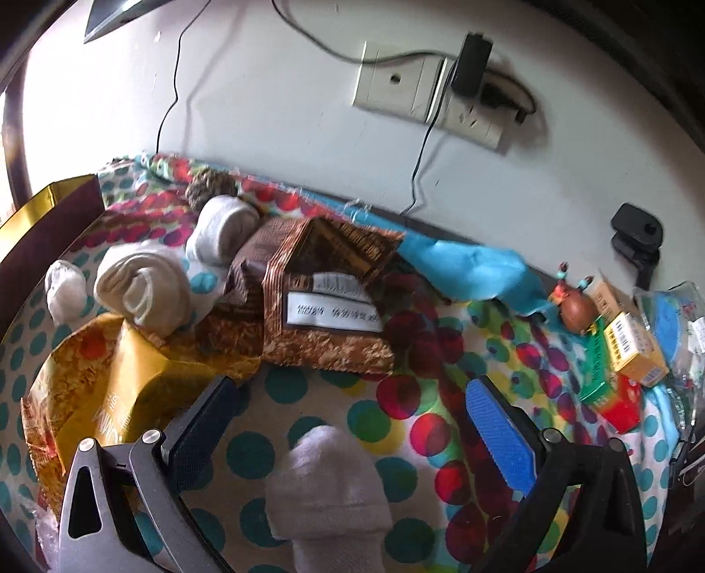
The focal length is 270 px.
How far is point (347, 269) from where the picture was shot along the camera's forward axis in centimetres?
16.8

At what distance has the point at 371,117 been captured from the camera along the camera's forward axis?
0.852 feet

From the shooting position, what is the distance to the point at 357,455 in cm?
9.5

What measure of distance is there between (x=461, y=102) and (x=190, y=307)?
309 millimetres

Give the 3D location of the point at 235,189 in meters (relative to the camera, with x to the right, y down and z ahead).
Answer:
(-0.120, -0.113, 0.245)

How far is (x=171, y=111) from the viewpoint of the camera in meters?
0.288

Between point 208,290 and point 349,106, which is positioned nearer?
point 208,290

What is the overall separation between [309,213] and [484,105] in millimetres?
222

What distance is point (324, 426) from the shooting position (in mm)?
101

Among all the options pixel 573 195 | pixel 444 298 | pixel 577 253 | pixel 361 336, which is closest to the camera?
pixel 361 336

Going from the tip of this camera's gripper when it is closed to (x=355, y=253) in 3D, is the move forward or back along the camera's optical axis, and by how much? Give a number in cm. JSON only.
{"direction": "forward", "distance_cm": 4.3}

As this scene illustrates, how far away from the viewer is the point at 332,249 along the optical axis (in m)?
0.169

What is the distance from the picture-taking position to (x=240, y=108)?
0.913ft

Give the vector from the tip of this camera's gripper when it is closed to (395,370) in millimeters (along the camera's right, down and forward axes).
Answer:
(24, 5, 27)

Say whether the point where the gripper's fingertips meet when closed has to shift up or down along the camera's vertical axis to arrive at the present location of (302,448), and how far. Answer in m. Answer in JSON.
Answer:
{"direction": "down", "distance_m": 0.018}

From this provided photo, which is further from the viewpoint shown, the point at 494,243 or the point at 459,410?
the point at 494,243

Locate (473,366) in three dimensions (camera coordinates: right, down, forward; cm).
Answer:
(8.3, 4.6, 17.1)

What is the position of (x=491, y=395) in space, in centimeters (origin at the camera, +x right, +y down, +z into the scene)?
(5.2, 3.6, 8.8)

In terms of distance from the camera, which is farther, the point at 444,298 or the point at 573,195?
the point at 573,195

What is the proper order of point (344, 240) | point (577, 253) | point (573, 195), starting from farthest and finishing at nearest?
point (577, 253) > point (573, 195) > point (344, 240)

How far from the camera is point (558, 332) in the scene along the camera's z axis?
0.700 ft

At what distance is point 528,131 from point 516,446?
1.035 feet

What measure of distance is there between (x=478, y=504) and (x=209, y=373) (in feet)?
0.484

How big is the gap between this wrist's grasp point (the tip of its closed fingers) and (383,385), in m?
0.031

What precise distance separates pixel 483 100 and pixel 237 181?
0.933ft

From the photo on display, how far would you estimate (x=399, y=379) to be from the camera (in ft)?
0.497

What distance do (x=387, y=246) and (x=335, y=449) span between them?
133 mm
